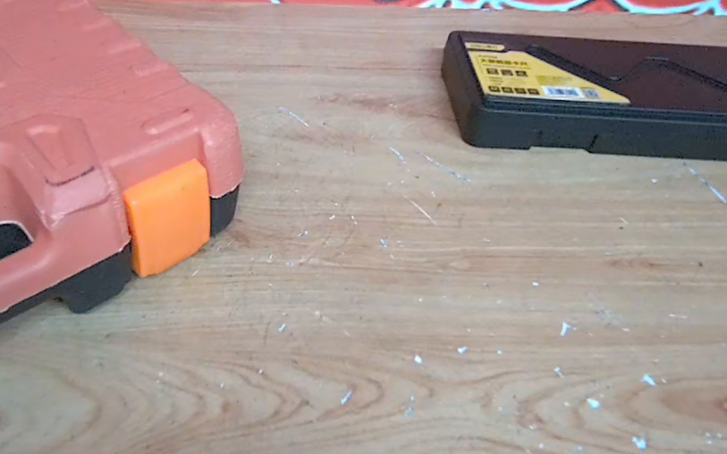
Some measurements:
Measured from the camera, the surface at (285, 328) is 234 mm away.
The surface at (605, 178) lies at roughly 336 mm from the camera.
The z-distance from the camera to the surface at (36, 371) is 202 mm.
Looking at the surface at (247, 212) and the surface at (368, 130), the camera sits closer to the surface at (247, 212).
